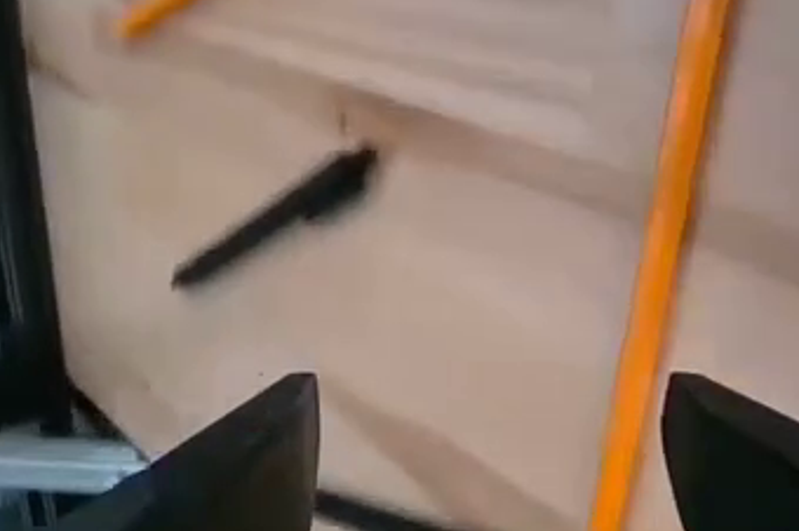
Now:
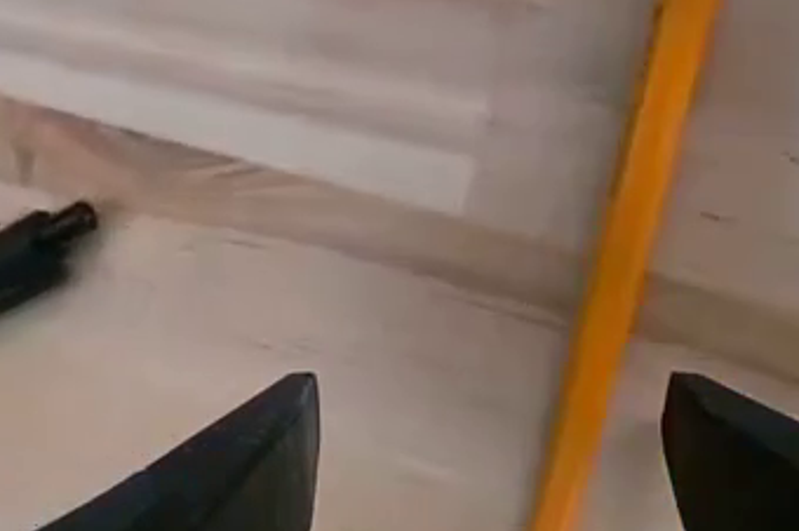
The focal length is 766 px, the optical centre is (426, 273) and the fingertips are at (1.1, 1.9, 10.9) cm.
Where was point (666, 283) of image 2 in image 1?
[706, 205]
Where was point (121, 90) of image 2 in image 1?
[392, 75]
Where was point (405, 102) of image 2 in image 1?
[548, 77]
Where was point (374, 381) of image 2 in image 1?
[531, 268]
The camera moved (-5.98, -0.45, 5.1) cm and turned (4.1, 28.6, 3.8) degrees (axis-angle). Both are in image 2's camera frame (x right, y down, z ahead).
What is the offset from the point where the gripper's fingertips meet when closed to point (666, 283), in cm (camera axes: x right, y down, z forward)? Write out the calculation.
In image 1: (706, 205)
Lens distortion: small
Corrected for the turn = (706, 205) rotated by (-4.1, -28.6, -3.8) degrees = (308, 258)
Disparity in x = 308 - 666 = -358 px
Pixels from centre = 308 - 426 = -118 px
Depth = (focal length * move right - pixels from centre * move ahead) / disparity = (766 * (-5.98) - (-118) * 5.1) / (-358) = (-4580.68 - (-601.8)) / (-358) = -3978.88 / (-358) = 11.1 cm
Right of the camera = (x - centre x) * depth / focal length = (666 - 426) * 11.1 / 766 = 3.5 cm
Down from the camera = (y - centre y) * depth / focal length = (283 - 273) * 11.1 / 766 = 0.1 cm
From the fingertips = (right, down, depth) - fingertips = (3.5, 0.1, 11.1) - (1.1, 1.9, 10.9) = (2.4, -1.8, 0.2) cm
Between the fingers? maybe
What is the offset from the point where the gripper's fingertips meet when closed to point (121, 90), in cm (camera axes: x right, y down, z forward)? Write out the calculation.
In image 1: (392, 75)
Lens distortion: small
Corrected for the turn = (392, 75) rotated by (-4.1, -28.6, -3.8) degrees = (-47, 122)
Disparity in x = -47 - 121 = -168 px
Pixels from centre = -47 - 426 = -473 px
Depth = (focal length * move right - pixels from centre * move ahead) / disparity = (766 * (-5.98) - (-473) * 5.1) / (-168) = (-4580.68 - (-2412.3)) / (-168) = -2168.38 / (-168) = 12.9 cm
Right of the camera = (x - centre x) * depth / focal length = (121 - 426) * 12.9 / 766 = -5.1 cm
Down from the camera = (y - centre y) * depth / focal length = (90 - 273) * 12.9 / 766 = -3.1 cm
From the fingertips = (right, down, depth) - fingertips = (-5.1, -3.1, 12.9) - (1.1, 1.9, 10.9) = (-6.2, -5.0, 2.0) cm
Between the fingers? no
